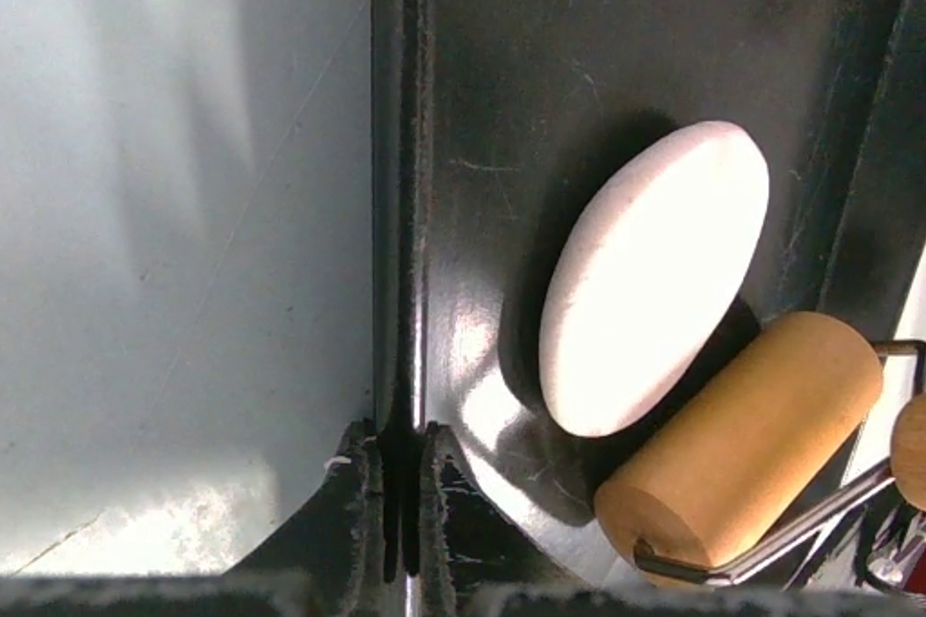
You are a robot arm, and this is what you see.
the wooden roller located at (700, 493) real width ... 3.7 cm
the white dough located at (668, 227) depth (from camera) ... 17.6 cm
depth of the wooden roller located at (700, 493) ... 20.2 cm
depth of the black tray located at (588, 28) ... 15.2 cm
